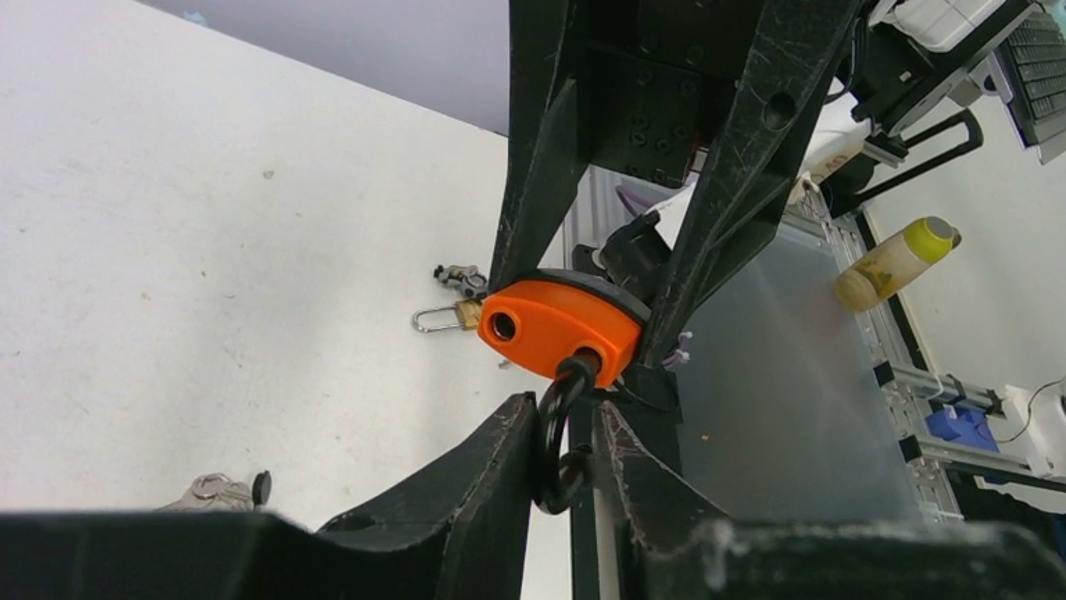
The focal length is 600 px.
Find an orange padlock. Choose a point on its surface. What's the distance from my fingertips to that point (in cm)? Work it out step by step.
Where the fingertips would meet: pixel (561, 409), depth ~ 14.9 cm
Orange padlock: pixel (547, 322), depth ~ 16.9 cm
Forward = object depth - fingertip depth = 16.9 - 14.9 = 2.0 cm
Right of the fingertips ~ -0.5 cm
Down from the fingertips ~ -2.2 cm
Distance = sqrt(forward**2 + right**2 + down**2) = sqrt(2.0**2 + (-0.5)**2 + (-2.2)**2) = 3.0 cm
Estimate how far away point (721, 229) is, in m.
0.176
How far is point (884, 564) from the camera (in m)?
0.032
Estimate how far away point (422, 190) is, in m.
0.662
